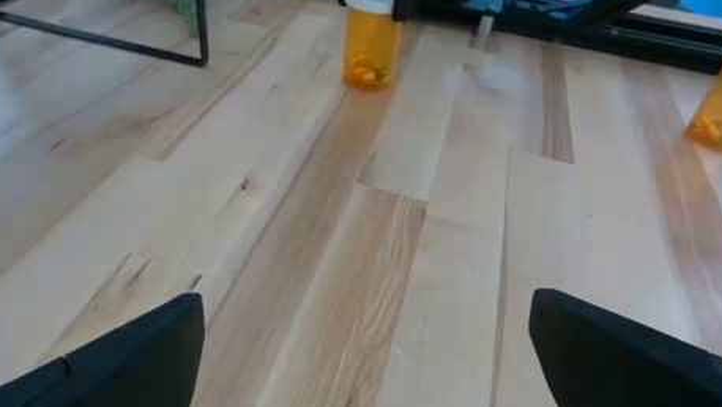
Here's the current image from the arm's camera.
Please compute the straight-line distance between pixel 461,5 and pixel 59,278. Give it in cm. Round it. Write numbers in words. forty-three centimetres
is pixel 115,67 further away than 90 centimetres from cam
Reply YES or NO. NO
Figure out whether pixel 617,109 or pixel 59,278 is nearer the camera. pixel 59,278
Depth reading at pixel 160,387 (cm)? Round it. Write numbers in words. eight centimetres
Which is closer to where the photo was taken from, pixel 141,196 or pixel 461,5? pixel 141,196
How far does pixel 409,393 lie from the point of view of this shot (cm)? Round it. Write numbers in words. twenty-one centimetres
